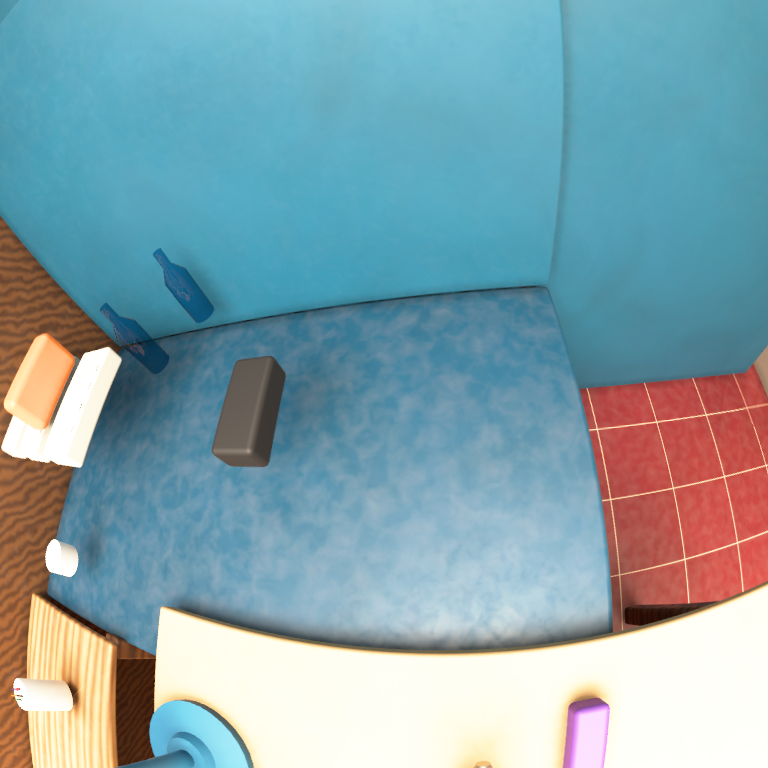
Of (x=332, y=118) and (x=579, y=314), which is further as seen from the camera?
(x=579, y=314)

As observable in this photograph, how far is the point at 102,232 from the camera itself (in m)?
0.758

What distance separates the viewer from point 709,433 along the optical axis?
3.860ft

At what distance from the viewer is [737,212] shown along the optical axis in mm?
623

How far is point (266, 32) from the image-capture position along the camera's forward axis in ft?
1.346

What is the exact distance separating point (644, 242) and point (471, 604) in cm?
100.4

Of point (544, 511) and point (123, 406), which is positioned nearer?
point (544, 511)

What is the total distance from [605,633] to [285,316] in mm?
1119

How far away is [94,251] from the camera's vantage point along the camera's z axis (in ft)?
2.657

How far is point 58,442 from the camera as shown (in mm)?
596

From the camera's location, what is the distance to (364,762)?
38.5 centimetres

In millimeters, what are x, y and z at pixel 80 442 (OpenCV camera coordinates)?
(-676, 130, 619)

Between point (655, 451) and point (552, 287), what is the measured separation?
873 mm

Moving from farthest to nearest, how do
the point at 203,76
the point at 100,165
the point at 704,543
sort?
the point at 704,543
the point at 100,165
the point at 203,76

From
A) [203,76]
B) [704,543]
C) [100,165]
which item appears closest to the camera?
[203,76]

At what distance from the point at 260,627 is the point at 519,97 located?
3.761 feet

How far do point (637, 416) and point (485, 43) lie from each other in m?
1.469

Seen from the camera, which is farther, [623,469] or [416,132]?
[623,469]

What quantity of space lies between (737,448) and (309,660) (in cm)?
182.7

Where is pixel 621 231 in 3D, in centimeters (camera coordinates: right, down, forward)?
(63.6, -40.8, 78.6)

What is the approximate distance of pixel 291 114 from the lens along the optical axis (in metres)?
0.561

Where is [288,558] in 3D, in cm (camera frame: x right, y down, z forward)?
(-19.5, 35.7, 67.9)

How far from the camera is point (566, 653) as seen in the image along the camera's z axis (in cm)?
43.2
